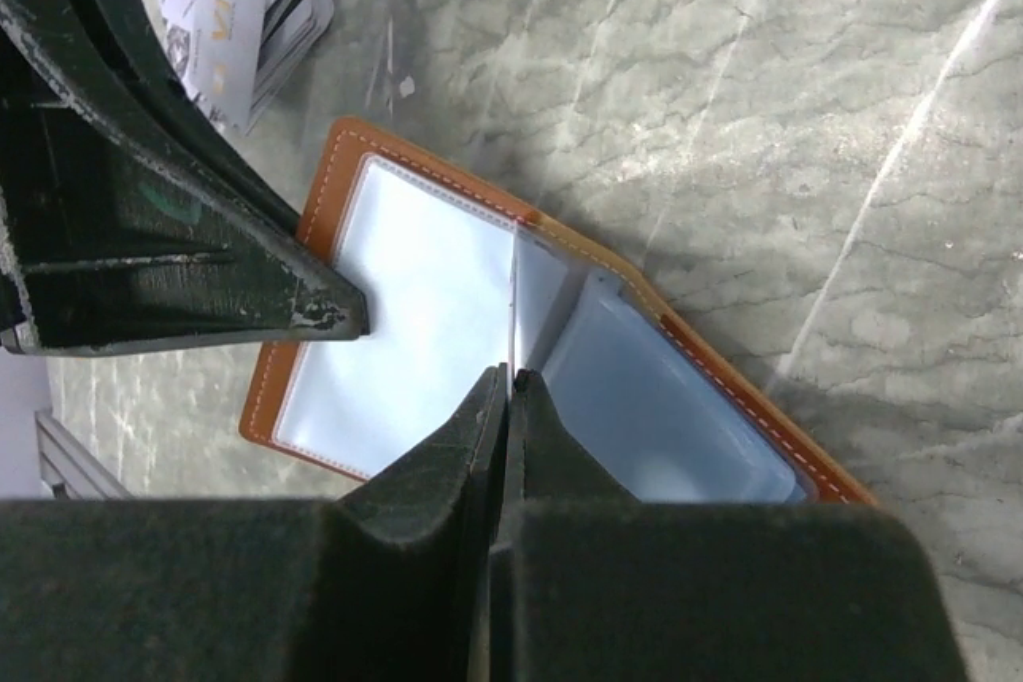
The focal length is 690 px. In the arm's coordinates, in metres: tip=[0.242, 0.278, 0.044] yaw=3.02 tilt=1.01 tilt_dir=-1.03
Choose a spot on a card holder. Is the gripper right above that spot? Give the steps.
Card holder: at (491, 288)
Going straight down, the gripper lands at: (610, 358)
Offset right in the picture ≈ -0.021 m
Offset up in the picture ≈ 0.018 m
Picture right, in the arm's axes = (cos(yaw), sin(yaw)) = (cos(3.02), sin(3.02)) = (-0.993, 0.121)
Picture up, in the arm's axes = (-sin(yaw), cos(yaw)) = (-0.121, -0.993)
Move = offset right × picture right + offset up × picture up = -0.021 × (-0.993, 0.121) + 0.018 × (-0.121, -0.993) = (0.019, -0.020) m
New position = tip + move = (0.242, 0.278) + (0.019, -0.020) = (0.261, 0.258) m
Distance to move = √(0.019² + (-0.020)²) = 0.028 m
Lined up (within 0.02 m)? 0.028 ≥ 0.02, so no
